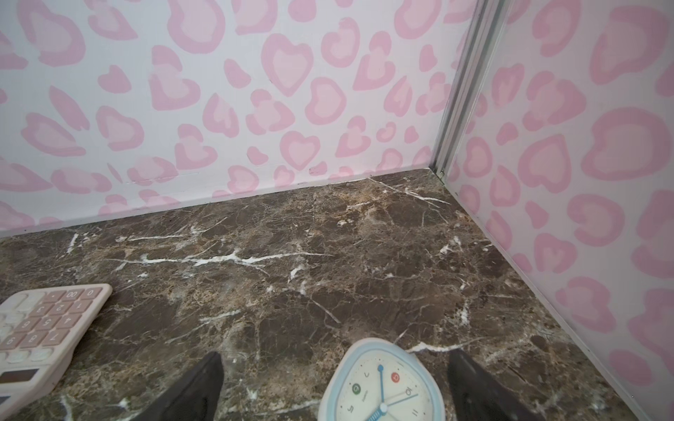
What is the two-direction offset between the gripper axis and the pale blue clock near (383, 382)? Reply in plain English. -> To center the pale blue clock near (383, 382) on the tool axis, the gripper moves 4.4 centimeters to the right and 13.2 centimeters down.
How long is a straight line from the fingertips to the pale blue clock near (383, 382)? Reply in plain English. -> Straight-line range from the fingertips to the pale blue clock near (383, 382): 15.1 centimeters.
